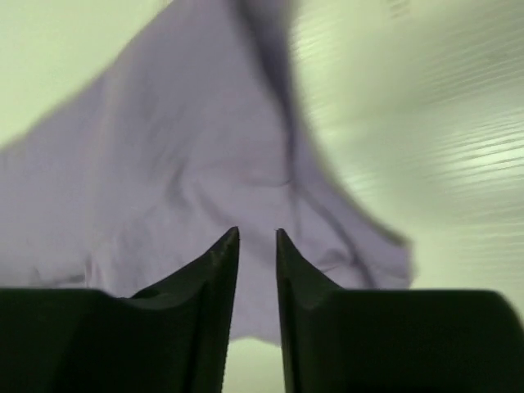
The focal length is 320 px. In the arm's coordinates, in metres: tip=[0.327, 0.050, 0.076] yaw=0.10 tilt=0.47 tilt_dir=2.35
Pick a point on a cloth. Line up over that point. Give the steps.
Cloth: pixel (182, 146)
Going straight down, the gripper lands at: (292, 176)
Gap right in the picture ≈ -0.075 m
Gap up in the picture ≈ 0.013 m
Picture right, in the arm's axes = (cos(yaw), sin(yaw)) = (cos(0.10), sin(0.10)) = (0.995, 0.100)
Picture up, in the arm's axes = (-sin(yaw), cos(yaw)) = (-0.100, 0.995)
Move = gap right × picture right + gap up × picture up = -0.075 × (0.995, 0.100) + 0.013 × (-0.100, 0.995) = (-0.076, 0.005) m
Target = tip + move = (0.327, 0.050) + (-0.076, 0.005) = (0.251, 0.055) m
Length of the move = √((-0.076)² + 0.005²) = 0.076 m
Lined up already (within 0.02 m)? 0.076 ≥ 0.02, so no
